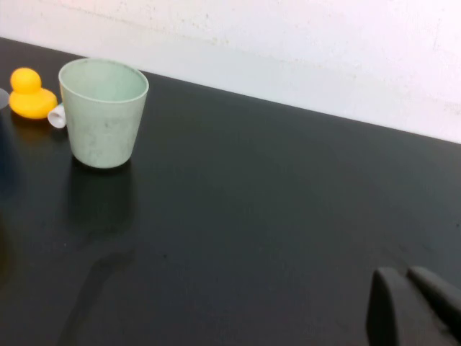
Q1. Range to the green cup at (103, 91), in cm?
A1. 45.6 cm

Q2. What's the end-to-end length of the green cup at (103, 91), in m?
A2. 0.107 m

